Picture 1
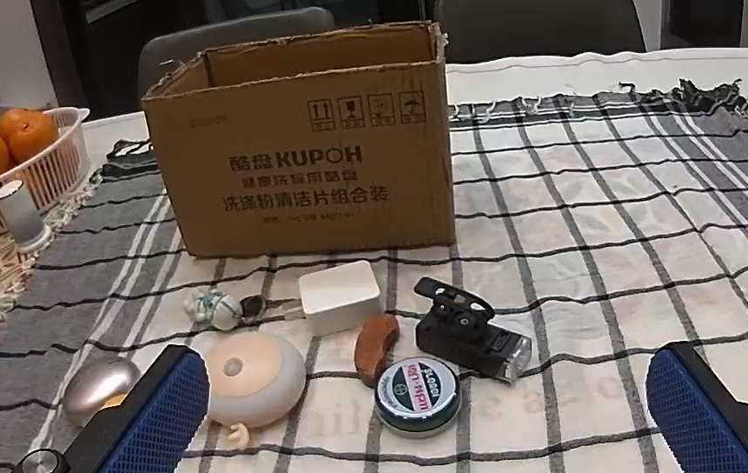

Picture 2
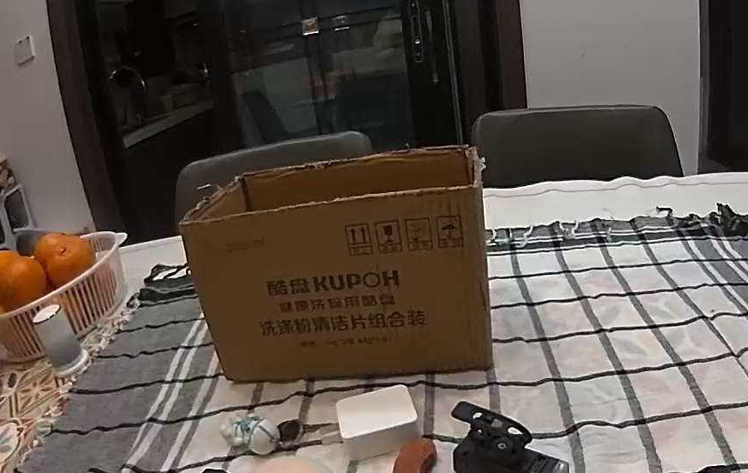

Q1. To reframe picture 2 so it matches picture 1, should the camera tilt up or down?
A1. down

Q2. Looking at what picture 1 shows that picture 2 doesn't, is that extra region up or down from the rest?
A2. down

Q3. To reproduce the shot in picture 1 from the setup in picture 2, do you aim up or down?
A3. down

